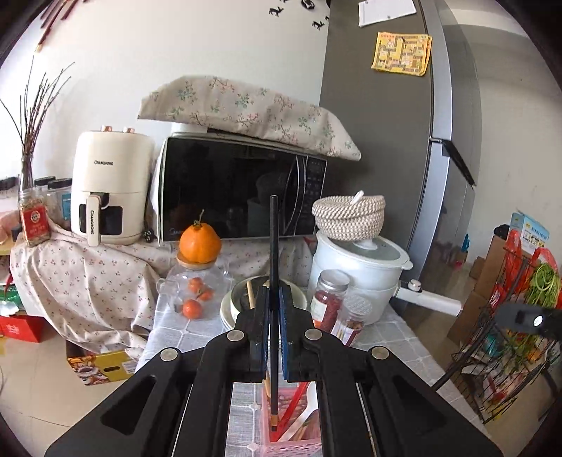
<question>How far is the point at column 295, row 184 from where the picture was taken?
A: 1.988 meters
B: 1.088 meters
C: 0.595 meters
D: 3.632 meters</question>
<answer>C</answer>
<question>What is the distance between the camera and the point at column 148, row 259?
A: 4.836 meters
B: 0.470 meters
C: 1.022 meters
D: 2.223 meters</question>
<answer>B</answer>
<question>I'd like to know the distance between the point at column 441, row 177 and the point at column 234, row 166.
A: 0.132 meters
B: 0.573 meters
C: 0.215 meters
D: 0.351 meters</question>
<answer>B</answer>
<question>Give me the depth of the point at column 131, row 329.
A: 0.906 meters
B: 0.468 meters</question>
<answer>B</answer>
